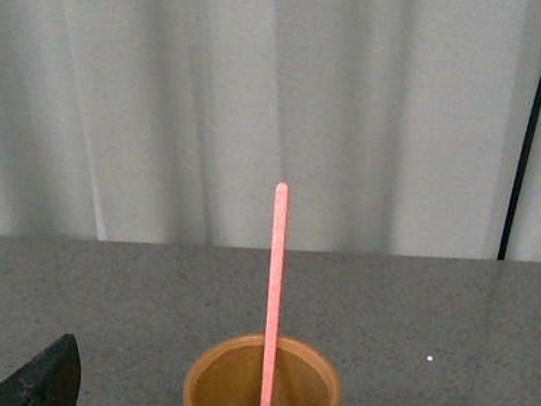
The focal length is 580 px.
The gripper's remaining advance to be level with the pinkish-red chopstick is 0.188 m.
